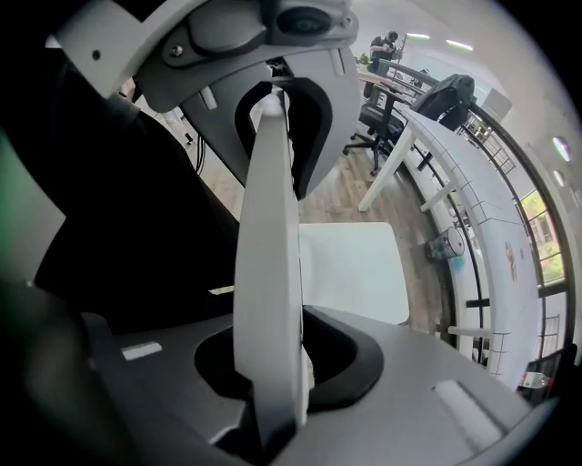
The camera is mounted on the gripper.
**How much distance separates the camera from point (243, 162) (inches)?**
About 3.2 in.

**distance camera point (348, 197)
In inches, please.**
About 40.8 in.

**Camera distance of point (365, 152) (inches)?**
About 49.8 in.

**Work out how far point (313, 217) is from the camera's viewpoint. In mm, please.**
About 981 mm.

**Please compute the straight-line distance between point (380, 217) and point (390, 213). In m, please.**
About 0.117 m.

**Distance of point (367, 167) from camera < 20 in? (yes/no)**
No.

